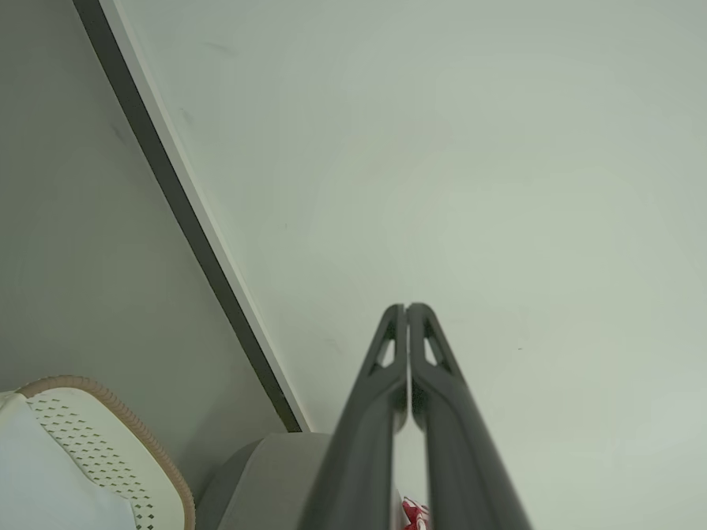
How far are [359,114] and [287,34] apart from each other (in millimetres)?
141

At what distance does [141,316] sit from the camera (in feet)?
2.12

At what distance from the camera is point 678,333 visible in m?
0.67

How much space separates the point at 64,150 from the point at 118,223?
0.12 m

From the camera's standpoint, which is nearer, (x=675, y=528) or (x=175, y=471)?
(x=175, y=471)

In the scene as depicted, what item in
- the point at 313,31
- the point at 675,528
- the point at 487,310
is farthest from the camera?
the point at 675,528

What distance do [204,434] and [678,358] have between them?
95.0cm

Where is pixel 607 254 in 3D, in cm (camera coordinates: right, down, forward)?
(43.9, -1.9, 62.1)

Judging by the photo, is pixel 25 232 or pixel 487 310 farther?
pixel 487 310

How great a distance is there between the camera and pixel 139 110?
25.59 inches

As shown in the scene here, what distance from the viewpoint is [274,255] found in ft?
2.46

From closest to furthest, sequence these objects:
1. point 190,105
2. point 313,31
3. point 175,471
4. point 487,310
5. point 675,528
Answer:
point 175,471 → point 313,31 → point 190,105 → point 487,310 → point 675,528

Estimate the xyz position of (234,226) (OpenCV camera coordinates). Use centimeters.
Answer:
(-21.4, -7.0, 73.6)

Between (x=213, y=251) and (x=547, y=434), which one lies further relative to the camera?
(x=547, y=434)

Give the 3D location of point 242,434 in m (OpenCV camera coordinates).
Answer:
(-0.239, 0.371, 0.850)

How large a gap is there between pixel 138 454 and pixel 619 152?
29.73 inches

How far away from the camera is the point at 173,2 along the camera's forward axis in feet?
1.86

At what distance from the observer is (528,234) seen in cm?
63.1

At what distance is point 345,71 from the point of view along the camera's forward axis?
1.856ft

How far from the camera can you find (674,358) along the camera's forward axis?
2.285ft

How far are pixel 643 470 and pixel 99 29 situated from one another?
143.6cm

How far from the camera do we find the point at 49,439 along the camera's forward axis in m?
0.44

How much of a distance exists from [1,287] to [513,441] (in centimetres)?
98.9
